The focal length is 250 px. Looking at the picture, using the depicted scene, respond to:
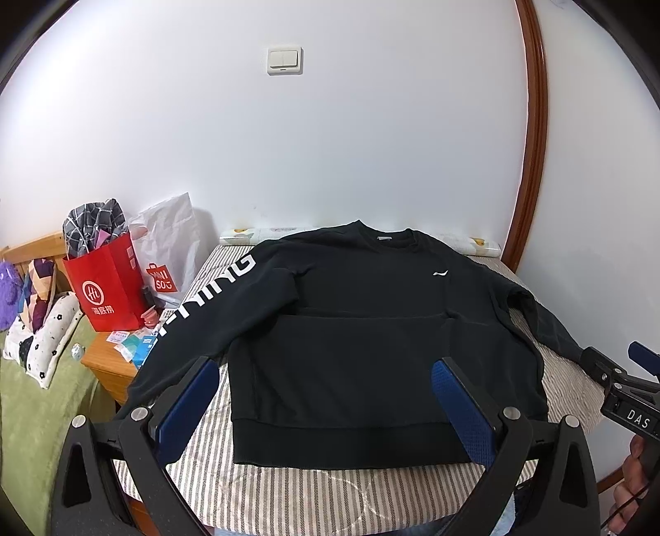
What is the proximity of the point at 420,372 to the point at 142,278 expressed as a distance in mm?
732

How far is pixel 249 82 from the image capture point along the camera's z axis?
47.4cm

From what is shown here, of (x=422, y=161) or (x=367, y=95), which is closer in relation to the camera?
(x=367, y=95)

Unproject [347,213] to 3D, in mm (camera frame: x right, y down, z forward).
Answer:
(58, -199, 690)

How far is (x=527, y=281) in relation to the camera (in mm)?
710

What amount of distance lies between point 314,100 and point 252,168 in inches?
9.60

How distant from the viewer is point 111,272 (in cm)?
49.0

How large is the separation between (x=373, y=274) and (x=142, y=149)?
74.5cm

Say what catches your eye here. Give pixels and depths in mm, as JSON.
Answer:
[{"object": "black sweatshirt", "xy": [355, 338], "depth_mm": 397}, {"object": "red bag", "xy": [109, 285], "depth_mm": 500}, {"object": "wall", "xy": [330, 144], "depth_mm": 589}]

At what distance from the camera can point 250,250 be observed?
63.0cm

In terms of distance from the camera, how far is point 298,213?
680 mm

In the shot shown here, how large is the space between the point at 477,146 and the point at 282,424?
0.853 meters

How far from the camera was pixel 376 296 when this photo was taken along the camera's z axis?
506 mm

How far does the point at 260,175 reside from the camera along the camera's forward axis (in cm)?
61.7

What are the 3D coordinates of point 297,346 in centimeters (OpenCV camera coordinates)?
(-4.4, 9.5, 38.3)

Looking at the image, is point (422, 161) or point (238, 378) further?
point (422, 161)

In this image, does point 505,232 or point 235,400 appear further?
point 505,232

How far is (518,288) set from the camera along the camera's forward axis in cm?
49.5
